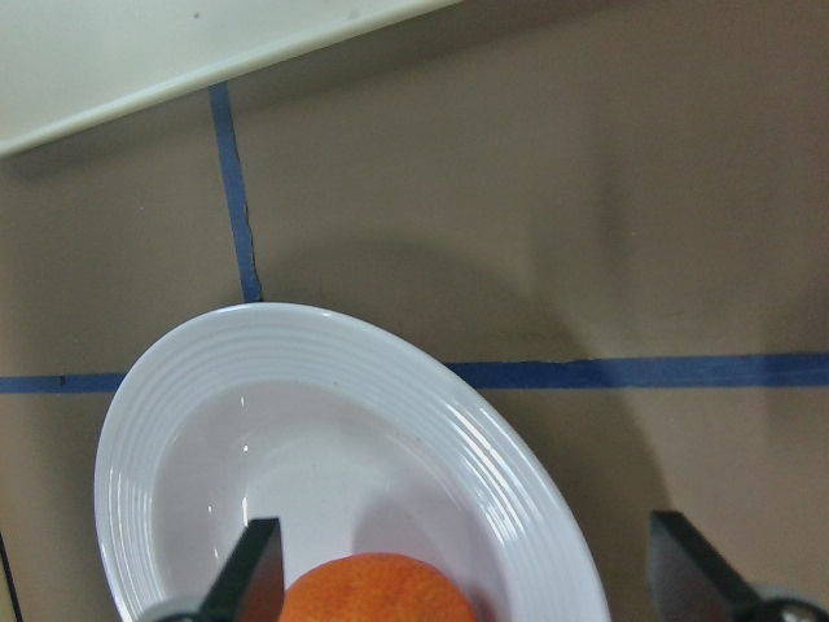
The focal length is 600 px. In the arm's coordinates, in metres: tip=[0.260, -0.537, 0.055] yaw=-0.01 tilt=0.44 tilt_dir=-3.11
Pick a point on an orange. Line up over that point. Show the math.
Orange: pixel (369, 586)
Spot straight below the gripper: (495, 486)
Offset right in the picture ~ -0.042 m
Offset up in the picture ~ -0.038 m
Picture right, in the arm's axes = (cos(yaw), sin(yaw)) = (cos(-0.01), sin(-0.01)) = (1.000, -0.010)
Picture up, in the arm's axes = (-sin(yaw), cos(yaw)) = (0.010, 1.000)
Move = offset right * picture right + offset up * picture up = -0.042 * (1.000, -0.010) + (-0.038) * (0.010, 1.000) = (-0.042, -0.038) m
New position = tip + move = (0.260, -0.537) + (-0.042, -0.038) = (0.218, -0.575) m
Length of the move = sqrt((-0.042)**2 + (-0.038)**2) = 0.057 m
Lined up to begin with (within 0.02 m)? 0.057 >= 0.02, so no
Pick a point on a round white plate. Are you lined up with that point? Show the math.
Round white plate: pixel (294, 414)
Spot straight below the gripper: (495, 486)
Offset right in the picture ~ -0.084 m
Offset up in the picture ~ 0.010 m
Picture right, in the arm's axes = (cos(yaw), sin(yaw)) = (cos(-0.01), sin(-0.01)) = (1.000, -0.010)
Picture up, in the arm's axes = (-sin(yaw), cos(yaw)) = (0.010, 1.000)
Move = offset right * picture right + offset up * picture up = -0.084 * (1.000, -0.010) + 0.010 * (0.010, 1.000) = (-0.084, 0.011) m
New position = tip + move = (0.260, -0.537) + (-0.084, 0.011) = (0.176, -0.526) m
Length of the move = sqrt((-0.084)**2 + 0.011**2) = 0.085 m
Lined up (within 0.02 m)? 0.085 >= 0.02, so no
